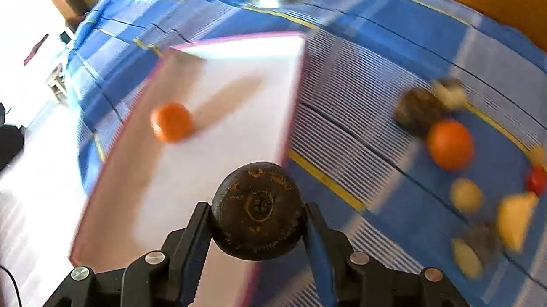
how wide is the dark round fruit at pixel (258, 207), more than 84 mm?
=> no
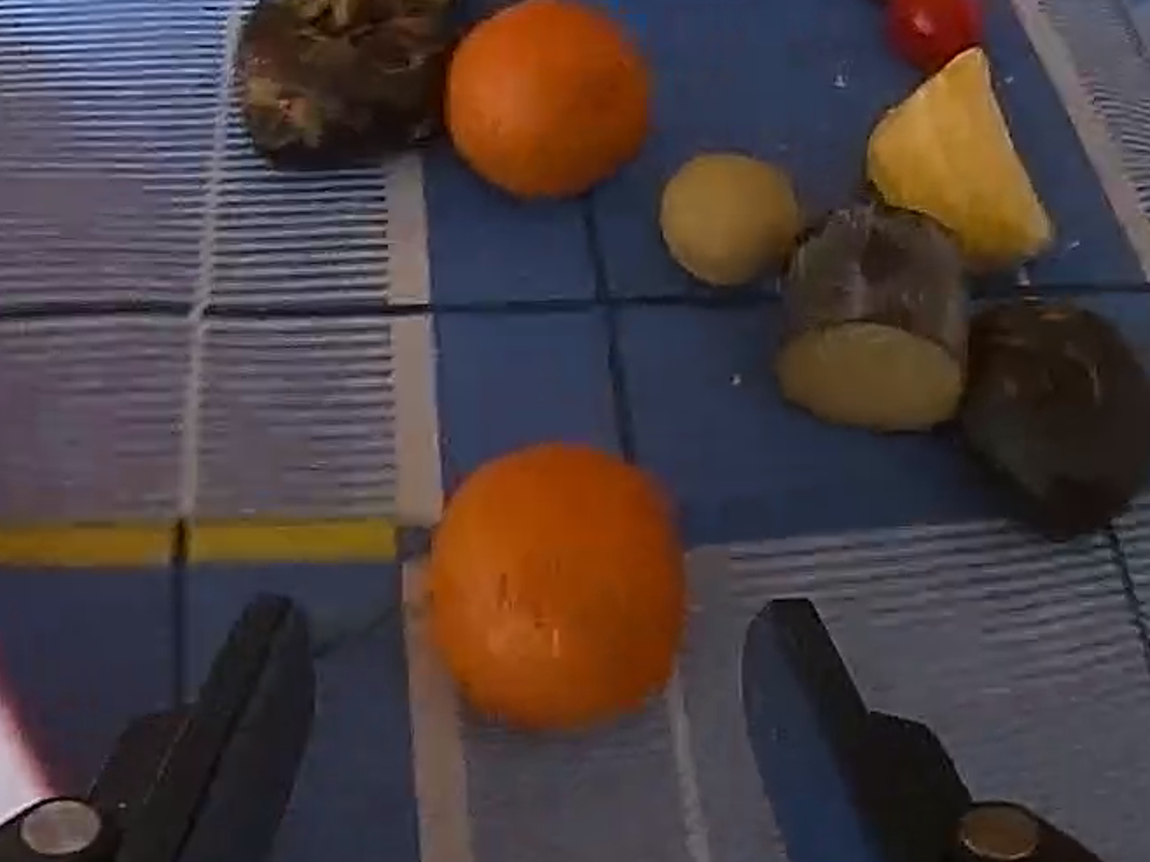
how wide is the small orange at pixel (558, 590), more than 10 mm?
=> yes
